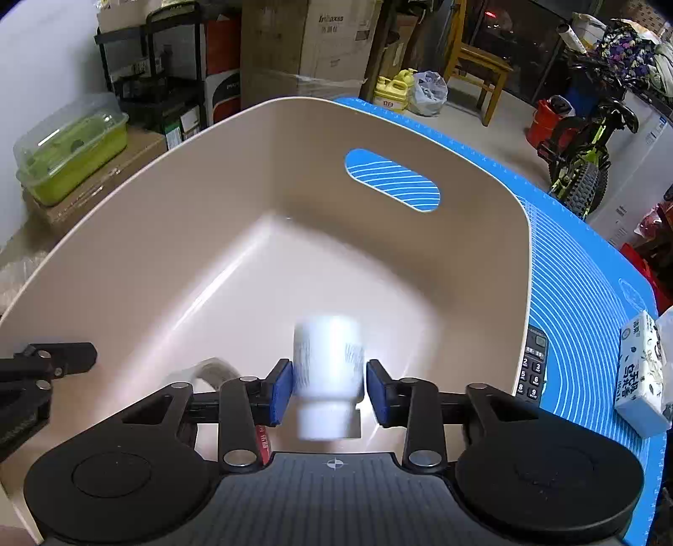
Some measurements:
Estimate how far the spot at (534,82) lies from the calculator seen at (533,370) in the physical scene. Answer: 322.4 cm
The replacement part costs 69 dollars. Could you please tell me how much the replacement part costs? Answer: The replacement part costs 69 dollars.
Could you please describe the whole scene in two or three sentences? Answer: A gripper reaches over a large beige bin that stands on a blue surface with white curved lines. Around it is a cluttered room with cardboard boxes, a wooden chair, a bicycle and a container with a clear lid. Part of a black device with buttons and a white patterned packet can be seen to the right of the bin.
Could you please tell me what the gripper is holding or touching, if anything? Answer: The gripper appears to be holding a white bottle between its blue-tipped fingers.
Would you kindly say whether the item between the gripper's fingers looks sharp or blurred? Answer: It looks somewhat blurred.
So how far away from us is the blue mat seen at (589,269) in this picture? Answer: 34.0 cm
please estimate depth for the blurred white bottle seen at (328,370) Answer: 12.7 cm
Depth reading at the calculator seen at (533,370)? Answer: 20.8 cm
